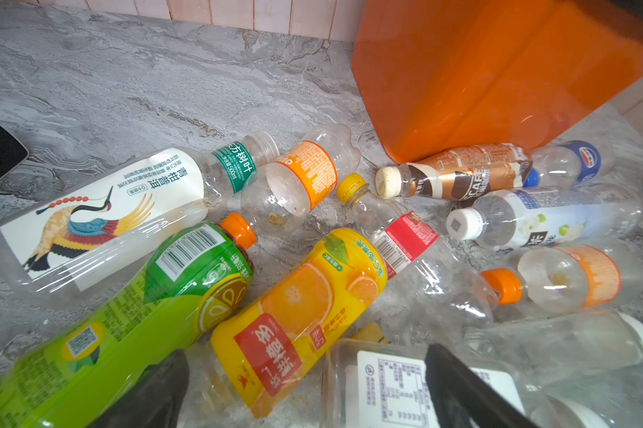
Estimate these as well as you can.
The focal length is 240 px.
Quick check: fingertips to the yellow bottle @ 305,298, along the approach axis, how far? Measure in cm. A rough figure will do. 6
